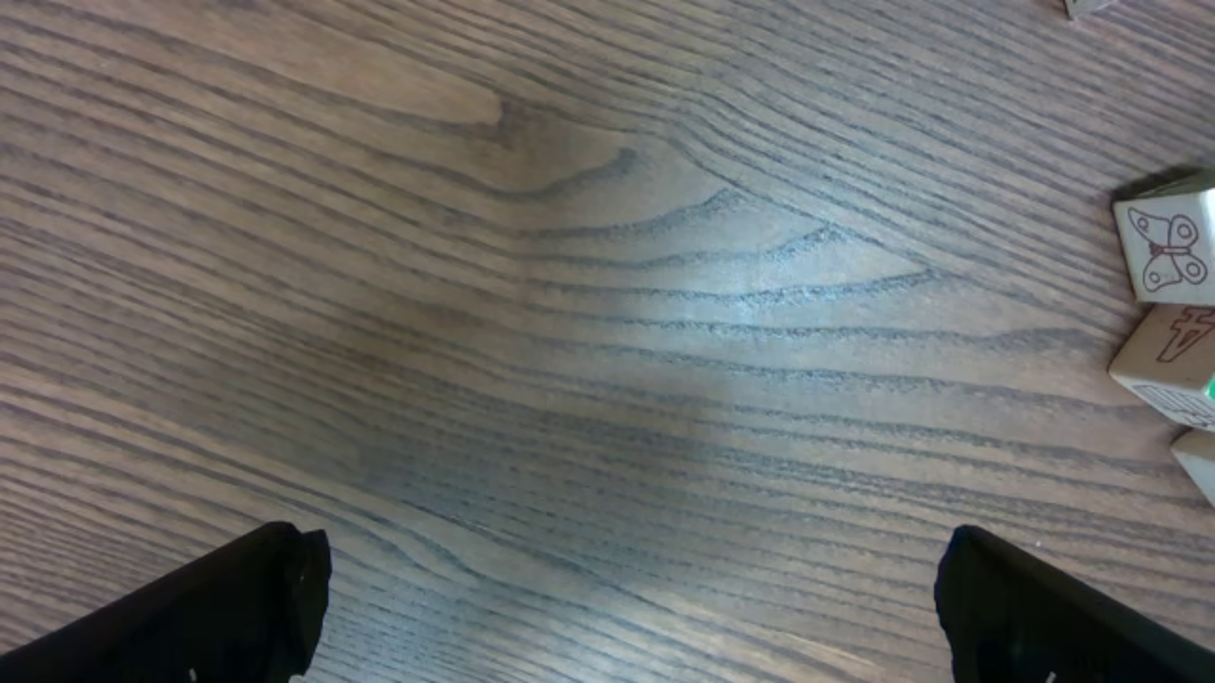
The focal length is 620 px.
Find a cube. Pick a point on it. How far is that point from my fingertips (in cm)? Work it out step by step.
Where the fingertips would meet: at (603, 561), depth ≈ 9.5 cm
Cube: at (1166, 219), depth ≈ 16.2 cm
Forward = object depth - fingertip depth = 16.2 - 9.5 = 6.7 cm
Right of the fingertips ≈ 14.9 cm
Down from the fingertips ≈ -6.7 cm
Straight-line distance = sqrt(forward^2 + right^2 + down^2) = sqrt(6.7^2 + 14.9^2 + (-6.7)^2) = 17.7 cm
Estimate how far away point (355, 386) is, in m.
0.182
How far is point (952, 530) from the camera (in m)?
0.190
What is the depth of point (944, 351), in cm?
18.4
